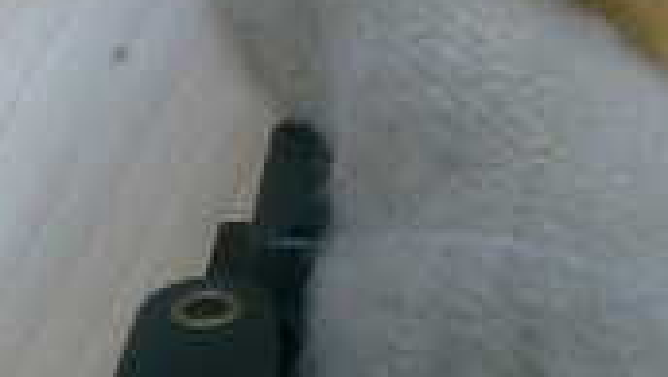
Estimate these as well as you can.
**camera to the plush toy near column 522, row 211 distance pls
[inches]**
About 2.8 in

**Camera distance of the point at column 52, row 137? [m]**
About 0.188 m

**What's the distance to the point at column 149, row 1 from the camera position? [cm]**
About 20.0 cm

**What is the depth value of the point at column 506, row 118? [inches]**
About 2.9 in

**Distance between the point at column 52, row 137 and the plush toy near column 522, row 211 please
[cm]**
About 14.1 cm

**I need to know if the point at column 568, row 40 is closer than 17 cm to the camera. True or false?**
True

